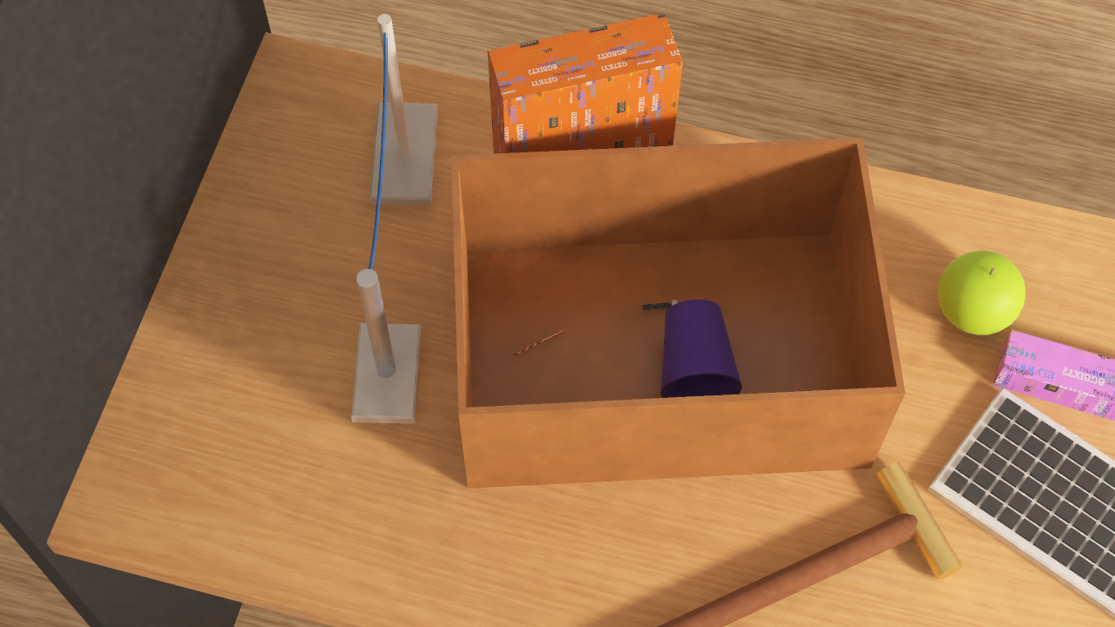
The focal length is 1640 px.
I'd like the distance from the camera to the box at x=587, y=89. Depth: 1.48 m.
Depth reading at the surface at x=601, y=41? About 1.49 m from the camera.
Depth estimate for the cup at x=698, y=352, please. That's 1.52 m.
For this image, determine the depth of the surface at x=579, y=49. 1.49 m from the camera.
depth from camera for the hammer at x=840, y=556 Maybe 1.48 m.
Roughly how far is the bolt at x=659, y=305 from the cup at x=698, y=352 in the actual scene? Somewhere around 0.11 m.
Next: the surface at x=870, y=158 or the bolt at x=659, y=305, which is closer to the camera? It's the bolt at x=659, y=305.
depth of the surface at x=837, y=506 Roughly 1.53 m from the viewpoint.
